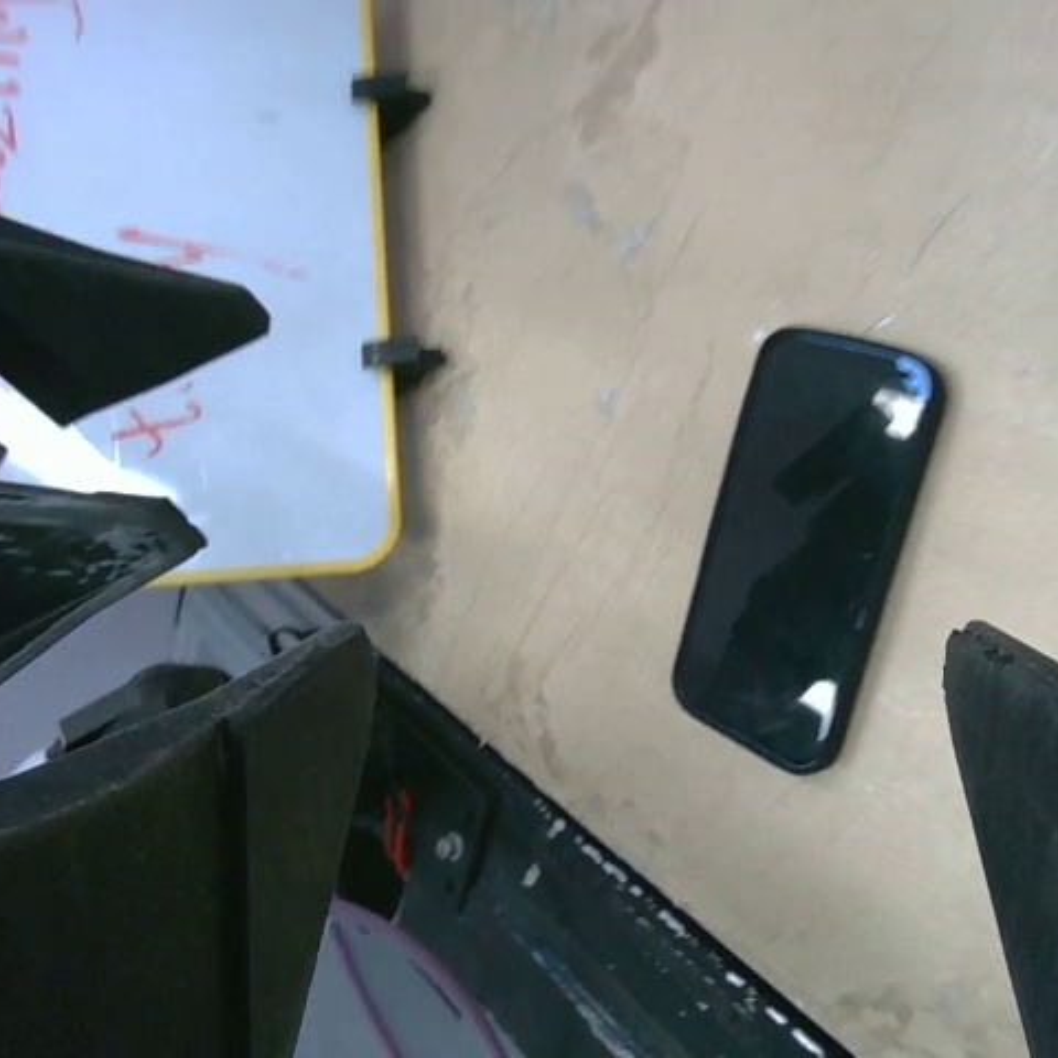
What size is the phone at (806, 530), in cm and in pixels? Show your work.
Actual size ≈ 15.2 cm
Edge pixels: (743, 746), (862, 340)
Apparent size = √((862 - 743)² + (746 - 340)²) = 423 px
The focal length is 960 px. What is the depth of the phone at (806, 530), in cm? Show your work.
Distance = focal length · actual size / apparent size = 960 · 15.2 / 423 = 34.5 cm
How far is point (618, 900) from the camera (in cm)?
40.7
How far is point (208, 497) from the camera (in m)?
0.48
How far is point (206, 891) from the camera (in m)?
0.09
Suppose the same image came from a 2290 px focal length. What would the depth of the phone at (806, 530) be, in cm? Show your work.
Distance = focal length · actual size / apparent size = 2290 · 15.2 / 423 = 82.3 cm
